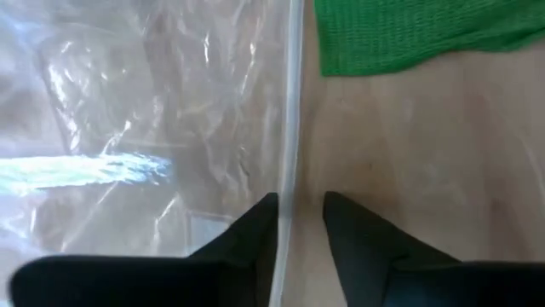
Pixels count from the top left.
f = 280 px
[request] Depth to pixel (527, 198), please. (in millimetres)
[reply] 91 millimetres
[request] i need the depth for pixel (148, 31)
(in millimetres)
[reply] 114 millimetres
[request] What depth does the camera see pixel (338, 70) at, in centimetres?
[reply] 9.9 centimetres
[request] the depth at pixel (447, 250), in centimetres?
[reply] 9.9 centimetres
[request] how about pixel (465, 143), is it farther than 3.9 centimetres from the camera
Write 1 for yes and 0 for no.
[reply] 1
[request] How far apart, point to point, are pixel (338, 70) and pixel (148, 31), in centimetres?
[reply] 7.9 centimetres
